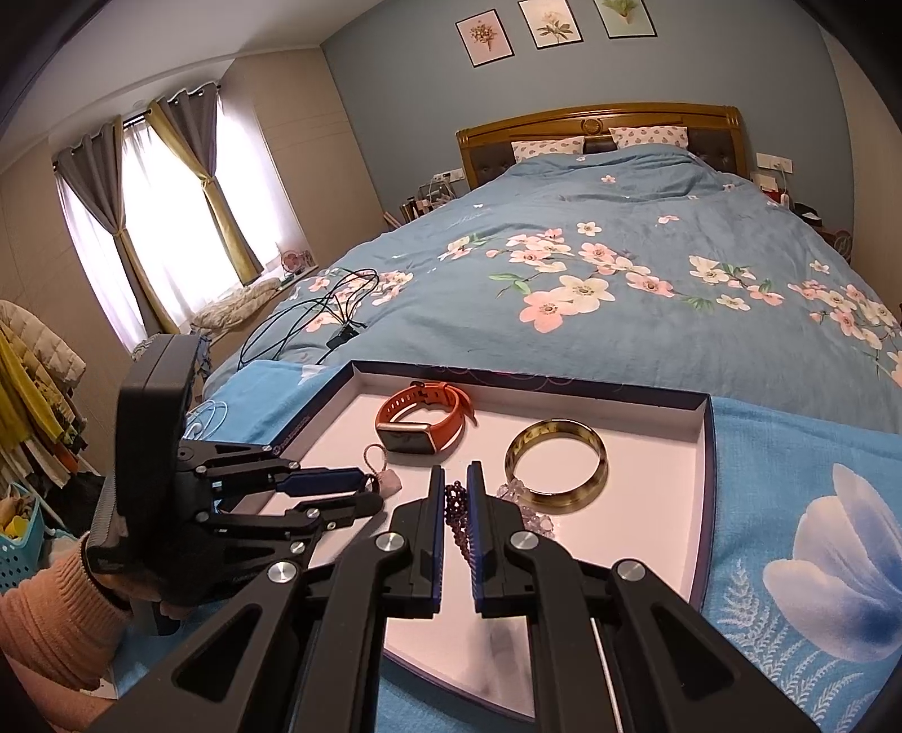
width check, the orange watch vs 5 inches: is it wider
No.
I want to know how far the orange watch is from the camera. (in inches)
Approximately 9.1 inches.
